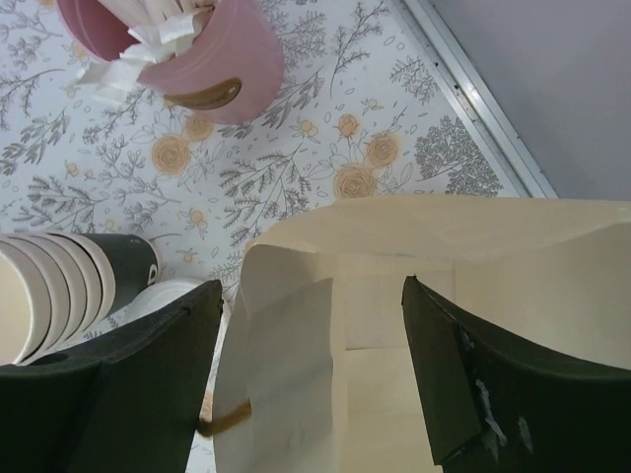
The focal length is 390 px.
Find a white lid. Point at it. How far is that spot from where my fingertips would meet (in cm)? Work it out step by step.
Where the fingertips would meet: pixel (312, 290), depth ≈ 14.9 cm
White lid: pixel (161, 295), depth ≈ 36.1 cm
Forward = object depth − fingertip depth = 36.1 − 14.9 = 21.2 cm
Right of the fingertips ≈ -14.3 cm
Down from the fingertips ≈ 3.2 cm
Distance = √(forward² + right² + down²) = √(21.2² + (-14.3)² + 3.2²) = 25.8 cm
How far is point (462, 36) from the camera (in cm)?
34.7
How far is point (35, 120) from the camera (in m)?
0.39
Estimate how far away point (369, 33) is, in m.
0.35
